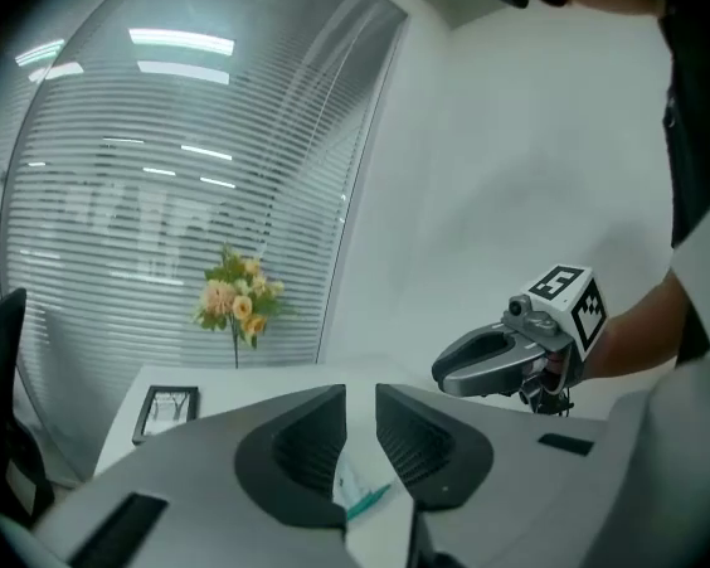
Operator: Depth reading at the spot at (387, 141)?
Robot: Around 58.8 centimetres.
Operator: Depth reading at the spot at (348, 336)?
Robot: Around 67.5 centimetres.
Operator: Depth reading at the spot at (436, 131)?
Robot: Around 66.6 centimetres.
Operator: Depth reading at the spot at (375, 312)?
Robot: Around 71.7 centimetres.
